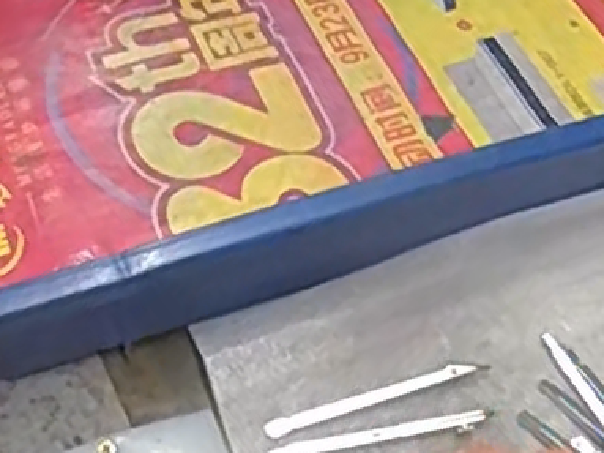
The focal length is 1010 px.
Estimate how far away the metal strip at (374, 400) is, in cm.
42.0
